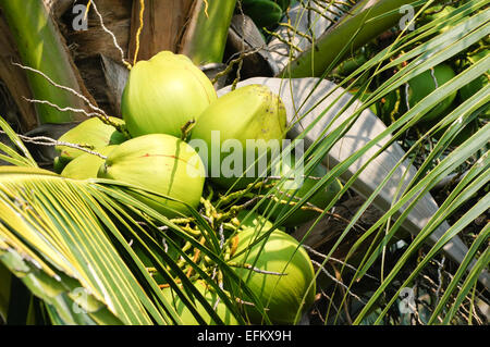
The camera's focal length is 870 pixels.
Operator: what is distance of the bunch of coconuts located at (x=187, y=171) to the camera
Answer in a sentence.
Robot: The depth is 172 centimetres.
Operator: Is it the young green coconut located at (x=272, y=272) or pixel (x=423, y=52) that's farther from the camera? Answer in a sentence.
Robot: The young green coconut located at (x=272, y=272) is further.
Operator: camera to the green coconut located at (x=158, y=171) distance pls
Tell me briefly.
Robot: Looks like 169 centimetres.
Operator: how far away is pixel (x=351, y=257) from the camera in this shot
Tell me briefly.
Robot: Maybe 219 centimetres.
